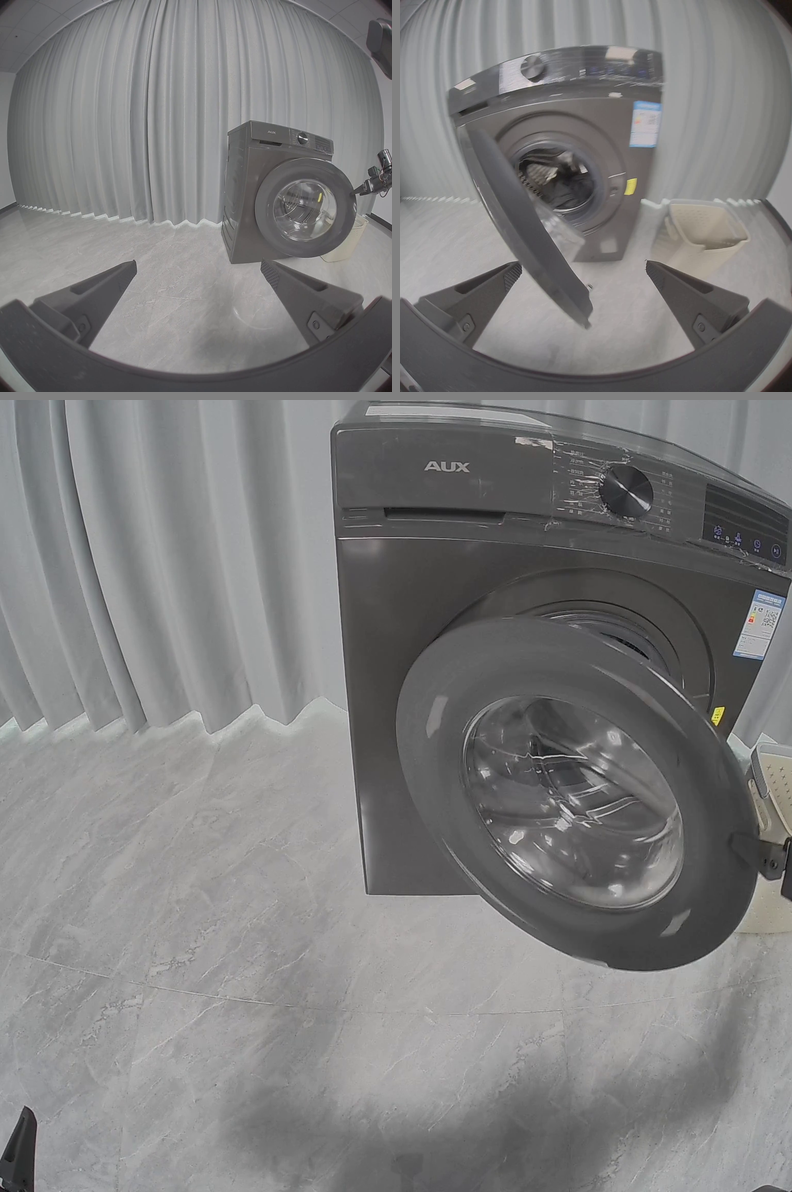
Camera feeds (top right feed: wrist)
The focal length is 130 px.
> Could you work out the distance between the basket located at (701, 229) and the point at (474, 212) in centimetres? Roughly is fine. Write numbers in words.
One hundred seventy-six centimetres
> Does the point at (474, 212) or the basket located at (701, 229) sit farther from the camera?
The point at (474, 212)
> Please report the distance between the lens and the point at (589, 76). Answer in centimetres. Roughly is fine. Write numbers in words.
Twenty-two centimetres
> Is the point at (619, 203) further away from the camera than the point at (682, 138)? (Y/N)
N
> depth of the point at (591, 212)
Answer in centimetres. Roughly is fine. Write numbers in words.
Forty-six centimetres
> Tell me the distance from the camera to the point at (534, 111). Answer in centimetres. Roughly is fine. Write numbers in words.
Twenty-six centimetres
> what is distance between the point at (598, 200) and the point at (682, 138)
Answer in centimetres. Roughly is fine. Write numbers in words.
Seventy-eight centimetres
